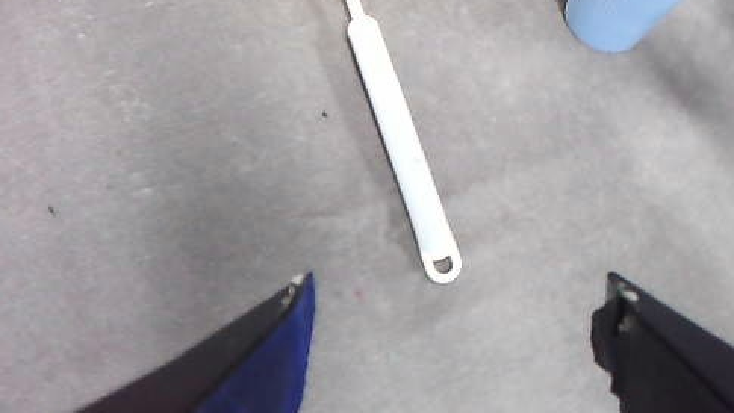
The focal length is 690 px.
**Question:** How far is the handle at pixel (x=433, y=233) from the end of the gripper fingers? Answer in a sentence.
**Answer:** The distance separating the handle at pixel (x=433, y=233) from the fingertips is 23.7 cm.

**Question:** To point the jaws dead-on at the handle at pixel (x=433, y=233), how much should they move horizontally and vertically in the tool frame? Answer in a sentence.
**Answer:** Move the gripper 1.4 cm to the left and 9.5 cm down.

